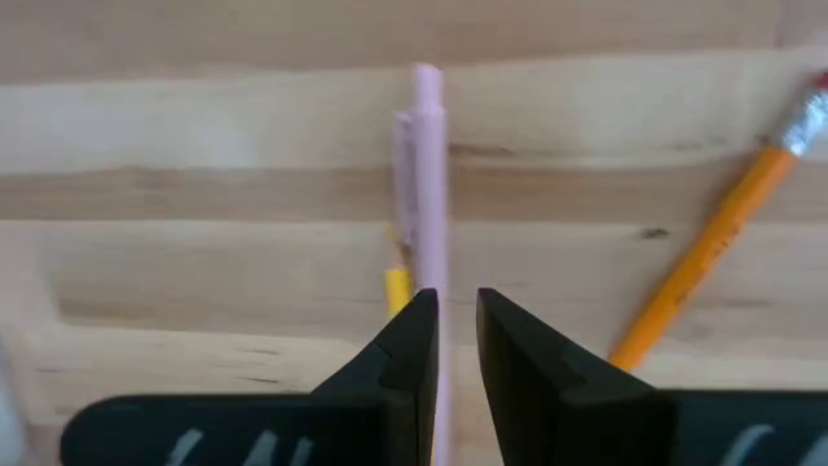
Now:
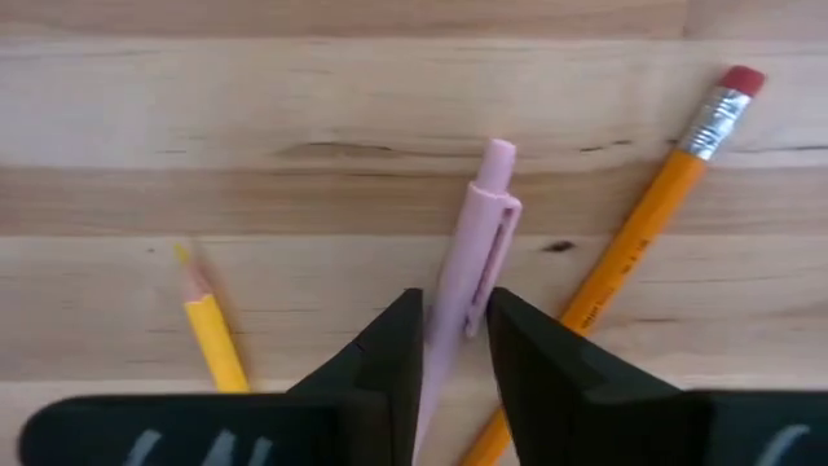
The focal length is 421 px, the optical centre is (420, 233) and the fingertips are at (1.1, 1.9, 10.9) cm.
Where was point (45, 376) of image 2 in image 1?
[223, 328]
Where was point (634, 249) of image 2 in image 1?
[726, 235]
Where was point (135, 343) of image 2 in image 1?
[304, 307]
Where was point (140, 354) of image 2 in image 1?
[307, 316]
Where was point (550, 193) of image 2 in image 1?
[645, 186]
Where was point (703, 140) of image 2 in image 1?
[793, 136]
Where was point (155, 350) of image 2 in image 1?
[319, 313]
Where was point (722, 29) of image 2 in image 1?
[817, 36]
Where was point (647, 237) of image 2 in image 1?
[738, 225]
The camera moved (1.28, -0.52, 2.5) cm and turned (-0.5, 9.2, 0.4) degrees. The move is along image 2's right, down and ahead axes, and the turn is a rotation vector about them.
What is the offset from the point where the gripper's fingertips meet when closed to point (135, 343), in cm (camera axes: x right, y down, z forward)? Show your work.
Match in image 1: (304, 307)
Lens distortion: small
Corrected for the turn = (304, 307) rotated by (0.5, -9.2, -0.4) degrees = (228, 309)
Shift in x = 228 - 135 = 93 px
Pixels from centre = 228 - 420 = -192 px
Depth = (focal length × move right - pixels from centre × move ahead) / shift = (421 × 1.28 - (-192) × 2.5) / 93 = (538.88 - (-480)) / 93 = 1018.88 / 93 = 11.0 cm
Right of the camera ≈ -7.6 cm
Down from the camera ≈ 2.9 cm
From the fingertips = (right, down, depth) - fingertips = (-7.6, 2.9, 11.0) - (1.1, 1.9, 10.9) = (-8.7, 1.0, 0.1) cm
Would closing now pinch that exact spot? no
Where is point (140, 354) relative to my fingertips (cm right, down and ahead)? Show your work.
Match in image 1: (307, 316)
Lens distortion: small
Corrected for the turn = (307, 316) rotated by (0.5, -9.2, -0.4) degrees = (231, 318)
Shift in x = 231 - 140 = 91 px
Pixels from centre = 231 - 420 = -189 px
Depth = (focal length × move right - pixels from centre × move ahead) / shift = (421 × 1.28 - (-189) × 2.5) / 91 = (538.88 - (-472.5)) / 91 = 1011.38 / 91 = 11.1 cm
Right of the camera = (x - centre x) × depth / focal length = (140 - 420) × 11.1 / 421 = -7.4 cm
Down from the camera = (y - centre y) × depth / focal length = (354 - 233) × 11.1 / 421 = 3.2 cm
From the fingertips = (right, down, depth) - fingertips = (-7.4, 3.2, 11.1) - (1.1, 1.9, 10.9) = (-8.5, 1.3, 0.2) cm
Would closing now pinch that exact spot? no
